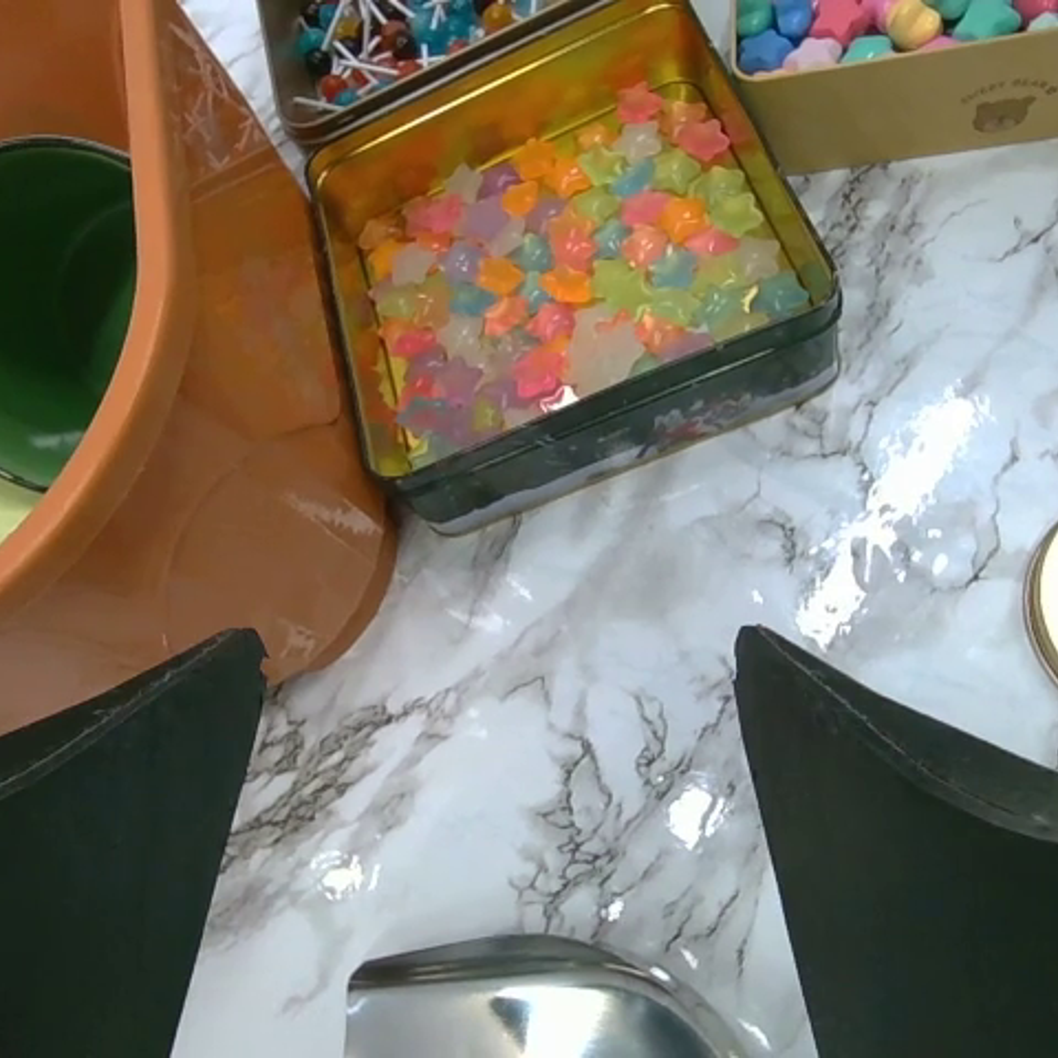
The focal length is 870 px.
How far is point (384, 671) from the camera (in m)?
0.333
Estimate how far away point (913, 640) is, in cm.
27.8
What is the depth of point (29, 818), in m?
0.081
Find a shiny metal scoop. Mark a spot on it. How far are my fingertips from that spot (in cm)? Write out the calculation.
Where the fingertips would meet: pixel (488, 648), depth: about 14.9 cm
Shiny metal scoop: pixel (499, 997), depth: about 27.9 cm
Forward = object depth - fingertip depth = 27.9 - 14.9 = 13.0 cm
Right of the fingertips: about -0.2 cm
Down from the fingertips: about 13.0 cm
Distance = sqrt(forward^2 + right^2 + down^2) = sqrt(13.0^2 + (-0.2)^2 + 13.0^2) = 18.4 cm
